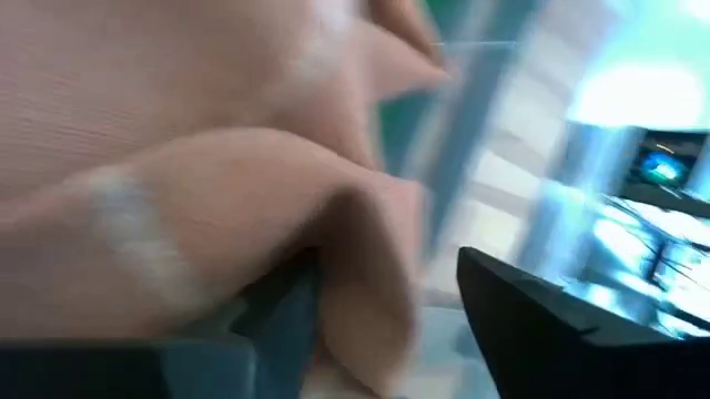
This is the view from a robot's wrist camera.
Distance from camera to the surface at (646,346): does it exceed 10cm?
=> No
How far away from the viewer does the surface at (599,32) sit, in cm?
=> Approximately 32.1cm
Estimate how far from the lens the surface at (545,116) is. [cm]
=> Approximately 31.5cm
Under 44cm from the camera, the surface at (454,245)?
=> Yes
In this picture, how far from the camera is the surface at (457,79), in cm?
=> Approximately 25.6cm
